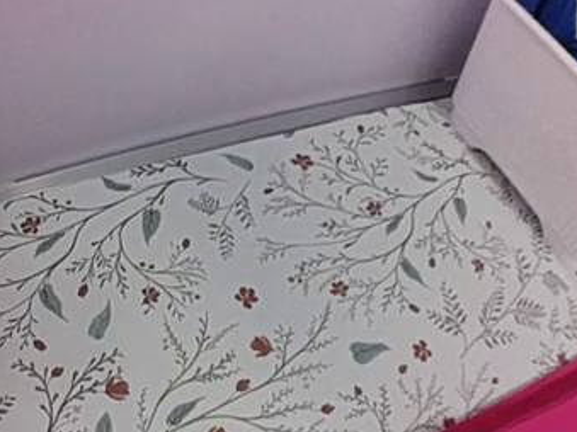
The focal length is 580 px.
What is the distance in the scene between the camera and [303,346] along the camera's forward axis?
0.413 metres

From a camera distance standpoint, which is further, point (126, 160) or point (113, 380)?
point (126, 160)

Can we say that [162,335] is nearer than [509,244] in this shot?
Yes

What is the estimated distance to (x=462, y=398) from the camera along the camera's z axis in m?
0.419

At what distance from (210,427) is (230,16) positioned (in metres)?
0.296

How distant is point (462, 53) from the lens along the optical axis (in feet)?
2.042

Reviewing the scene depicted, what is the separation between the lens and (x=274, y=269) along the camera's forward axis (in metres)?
0.444

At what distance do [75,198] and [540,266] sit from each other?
0.418 m

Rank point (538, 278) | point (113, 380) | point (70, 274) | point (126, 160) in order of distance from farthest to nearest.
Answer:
point (538, 278) > point (126, 160) > point (70, 274) > point (113, 380)

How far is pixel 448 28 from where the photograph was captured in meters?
0.567

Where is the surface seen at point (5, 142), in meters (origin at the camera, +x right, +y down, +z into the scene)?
(-0.213, -0.058, 0.401)

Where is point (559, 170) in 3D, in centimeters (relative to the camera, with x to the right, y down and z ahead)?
(24.2, -4.1, 48.1)

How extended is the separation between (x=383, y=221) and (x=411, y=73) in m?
0.199

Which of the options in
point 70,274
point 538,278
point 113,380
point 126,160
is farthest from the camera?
point 538,278

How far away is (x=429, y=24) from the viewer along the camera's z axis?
1.793 ft

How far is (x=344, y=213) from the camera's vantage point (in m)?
0.492

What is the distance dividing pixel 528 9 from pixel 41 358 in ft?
1.714

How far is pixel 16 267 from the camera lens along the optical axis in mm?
391

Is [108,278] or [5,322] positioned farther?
[108,278]

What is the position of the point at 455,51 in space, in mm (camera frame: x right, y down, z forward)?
(186, -181, 609)

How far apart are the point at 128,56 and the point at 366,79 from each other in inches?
10.31

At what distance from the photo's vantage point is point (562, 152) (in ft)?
1.537
